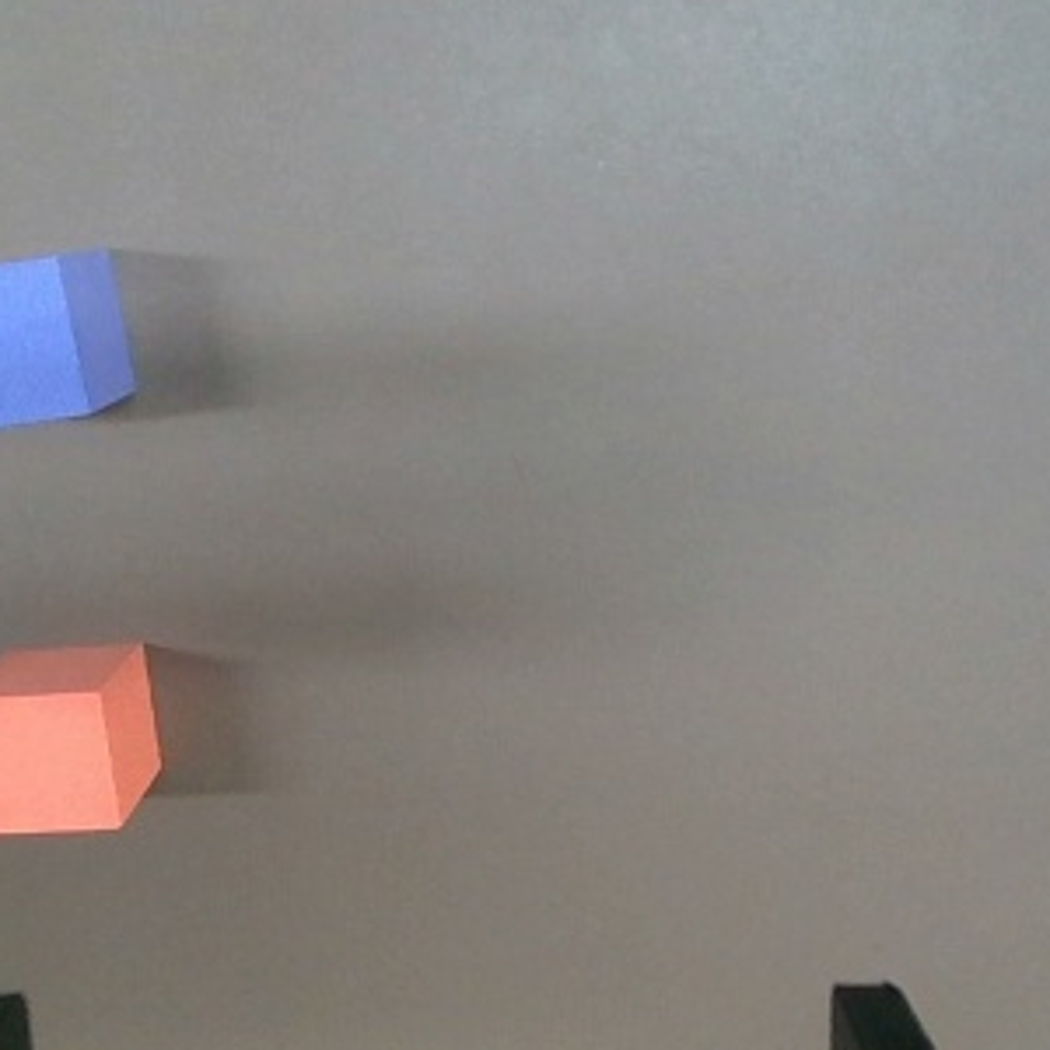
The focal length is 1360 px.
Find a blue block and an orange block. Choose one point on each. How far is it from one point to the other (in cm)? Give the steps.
Blue block: pixel (19, 341), depth ≈ 50.6 cm
Orange block: pixel (61, 750), depth ≈ 55.0 cm
Difference in the image plane ≈ 16.1 cm
Depth difference = 55.0 − 50.6 = 4.4 cm
Distance = √(difference in the image plane² + depth difference²) = √(16.1² + 4.4²) = 16.7 cm
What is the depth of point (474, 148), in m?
0.544
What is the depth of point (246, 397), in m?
0.573
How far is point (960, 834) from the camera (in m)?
0.614
